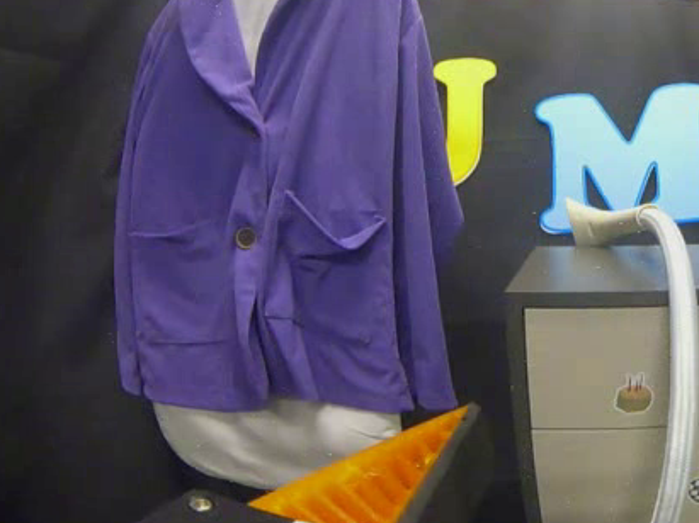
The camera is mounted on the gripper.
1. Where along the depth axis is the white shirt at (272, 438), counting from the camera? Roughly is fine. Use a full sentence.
The white shirt at (272, 438) has a depth from the camera of 58 centimeters.
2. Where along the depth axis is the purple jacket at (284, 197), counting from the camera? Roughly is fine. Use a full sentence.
The purple jacket at (284, 197) has a depth from the camera of 53 centimeters.
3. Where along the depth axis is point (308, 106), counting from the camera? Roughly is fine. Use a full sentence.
Point (308, 106) has a depth from the camera of 54 centimeters.
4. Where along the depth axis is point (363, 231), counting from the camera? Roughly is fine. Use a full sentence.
Point (363, 231) has a depth from the camera of 52 centimeters.
